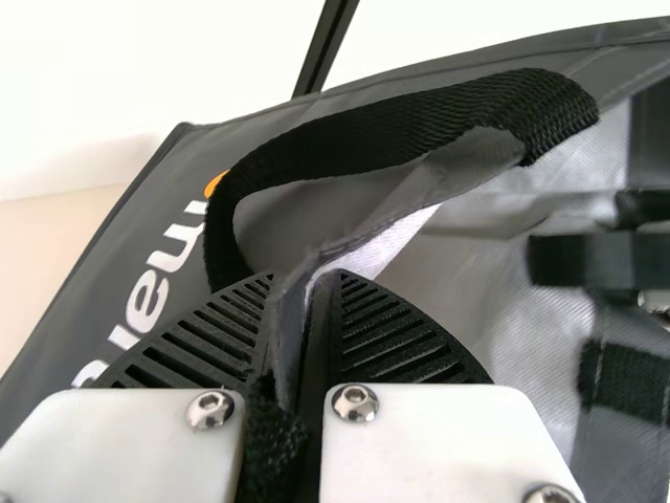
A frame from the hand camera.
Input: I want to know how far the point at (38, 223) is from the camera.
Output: It's 432 mm away.
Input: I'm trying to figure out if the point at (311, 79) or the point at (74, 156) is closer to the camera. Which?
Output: The closer one is the point at (74, 156).
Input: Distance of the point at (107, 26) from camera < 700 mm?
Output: yep
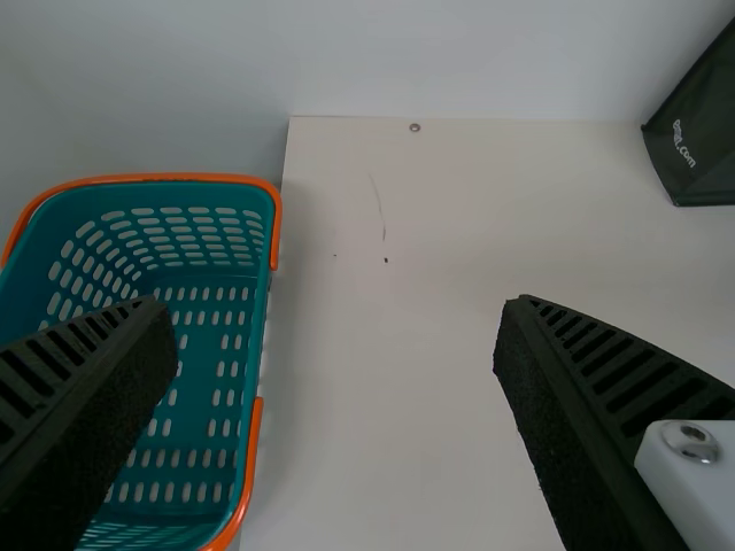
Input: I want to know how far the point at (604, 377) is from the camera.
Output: It's 82 mm away.
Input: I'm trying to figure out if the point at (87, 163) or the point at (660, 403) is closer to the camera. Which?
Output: The closer one is the point at (660, 403).
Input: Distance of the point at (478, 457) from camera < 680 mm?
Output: yep
